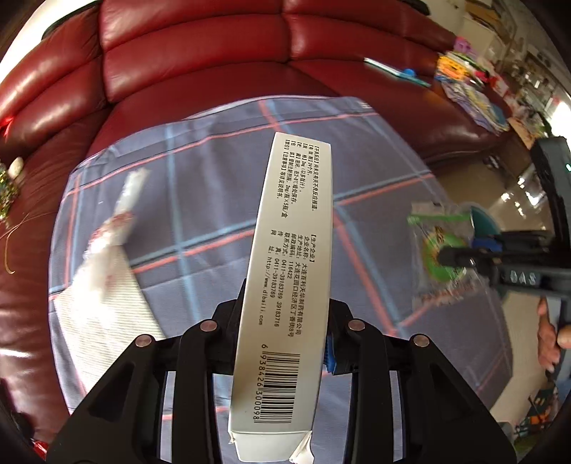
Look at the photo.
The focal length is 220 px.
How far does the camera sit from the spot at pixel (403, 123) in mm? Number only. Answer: 499
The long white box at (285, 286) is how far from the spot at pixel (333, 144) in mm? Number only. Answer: 273
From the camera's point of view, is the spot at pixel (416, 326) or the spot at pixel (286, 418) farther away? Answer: spot at pixel (416, 326)
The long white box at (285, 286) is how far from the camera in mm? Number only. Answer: 78
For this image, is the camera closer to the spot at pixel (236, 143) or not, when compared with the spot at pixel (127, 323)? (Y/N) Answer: N.
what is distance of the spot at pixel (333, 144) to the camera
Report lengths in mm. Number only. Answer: 297
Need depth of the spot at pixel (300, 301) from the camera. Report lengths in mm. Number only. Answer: 77
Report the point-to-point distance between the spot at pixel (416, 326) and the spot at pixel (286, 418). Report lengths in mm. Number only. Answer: 187
